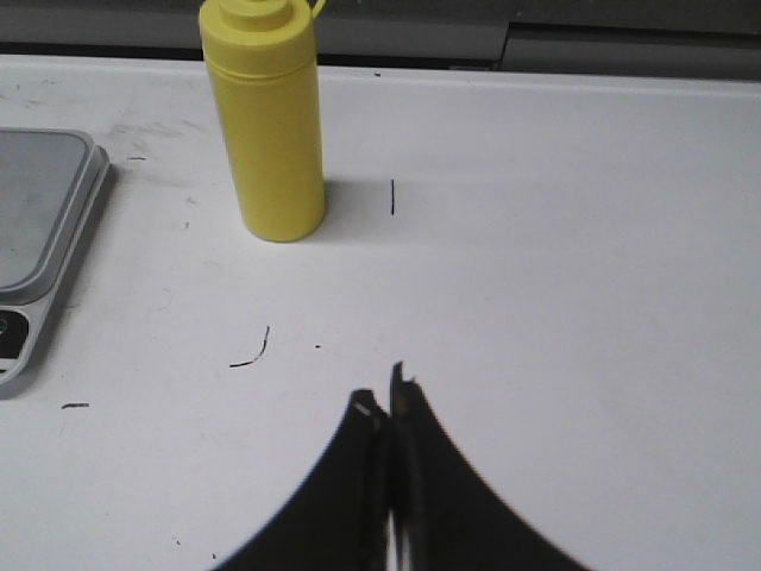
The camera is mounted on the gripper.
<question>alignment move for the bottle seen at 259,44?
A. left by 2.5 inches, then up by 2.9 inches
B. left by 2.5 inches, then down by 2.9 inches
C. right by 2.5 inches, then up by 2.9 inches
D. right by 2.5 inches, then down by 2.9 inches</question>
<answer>A</answer>
